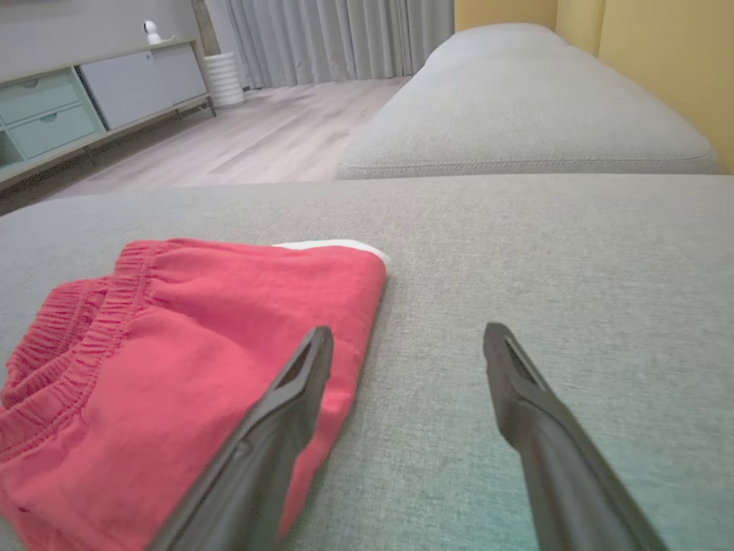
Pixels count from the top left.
Taking depth into account, what's the distance between the surface at (15, 445) and the surface at (527, 376)? (Unit: cm)
19 centimetres.
Taking depth into account, what's the distance between the surface at (102, 119) and the surface at (101, 44)? (Unit: cm)
59 centimetres.
Taking depth into account, what's the distance between the surface at (32, 34) and the surface at (378, 261)? (Unit: cm)
272 centimetres.
Is the surface at (32, 34) more in the foreground than the surface at (15, 445)?
No.
